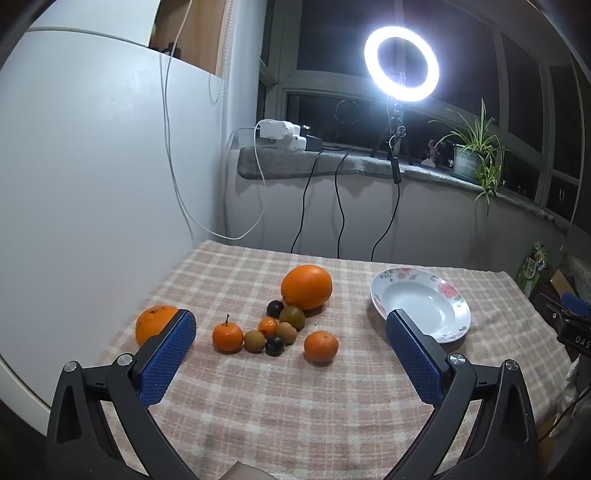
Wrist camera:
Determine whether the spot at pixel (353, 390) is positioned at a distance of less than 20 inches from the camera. Yes
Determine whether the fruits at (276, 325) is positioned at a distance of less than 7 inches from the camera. No
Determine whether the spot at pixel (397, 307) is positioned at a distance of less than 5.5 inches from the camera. No
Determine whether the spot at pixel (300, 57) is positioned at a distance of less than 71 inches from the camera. Yes
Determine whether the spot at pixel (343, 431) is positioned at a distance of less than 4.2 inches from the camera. No
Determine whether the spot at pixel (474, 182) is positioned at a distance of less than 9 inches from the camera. No
